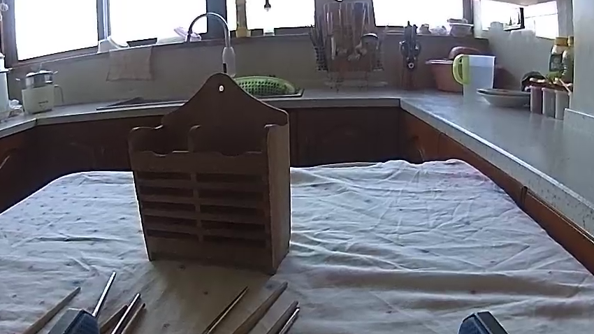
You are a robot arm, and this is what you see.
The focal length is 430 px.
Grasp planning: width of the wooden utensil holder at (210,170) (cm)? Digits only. 15.4
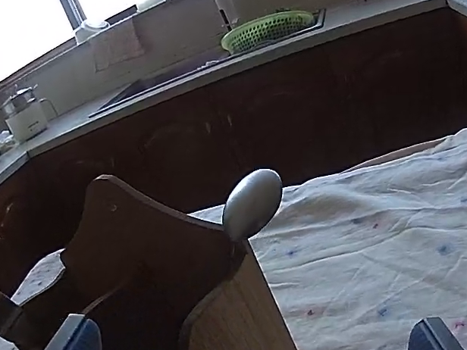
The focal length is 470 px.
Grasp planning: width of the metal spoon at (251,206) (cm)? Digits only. 2.2
